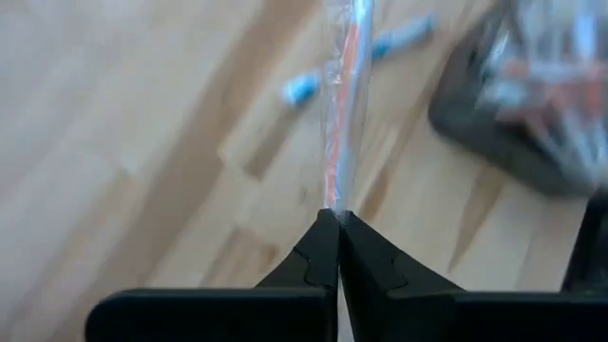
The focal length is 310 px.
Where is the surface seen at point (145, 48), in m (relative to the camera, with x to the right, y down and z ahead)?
(-0.136, -0.106, 0.259)

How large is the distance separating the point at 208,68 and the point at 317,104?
0.336ft

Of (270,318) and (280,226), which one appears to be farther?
(280,226)

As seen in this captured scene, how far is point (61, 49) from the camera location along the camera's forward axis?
0.243 meters

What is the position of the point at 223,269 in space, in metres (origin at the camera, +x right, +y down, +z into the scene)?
(-0.067, 0.078, 0.251)

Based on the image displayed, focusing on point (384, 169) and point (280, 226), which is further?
point (384, 169)

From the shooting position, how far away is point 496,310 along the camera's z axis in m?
0.035

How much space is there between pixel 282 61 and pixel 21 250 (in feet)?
0.830

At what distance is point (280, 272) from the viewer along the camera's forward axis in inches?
2.51

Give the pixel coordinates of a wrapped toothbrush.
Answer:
[344, 104]

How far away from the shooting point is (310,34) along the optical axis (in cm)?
29.6

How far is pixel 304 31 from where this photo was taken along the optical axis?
0.295 meters

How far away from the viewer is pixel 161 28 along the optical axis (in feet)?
0.867

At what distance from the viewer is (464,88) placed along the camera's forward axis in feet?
0.872

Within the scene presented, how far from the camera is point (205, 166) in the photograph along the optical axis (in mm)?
258

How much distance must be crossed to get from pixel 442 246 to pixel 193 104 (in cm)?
26.6

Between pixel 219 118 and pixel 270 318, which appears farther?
pixel 219 118

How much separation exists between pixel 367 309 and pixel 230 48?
266 millimetres
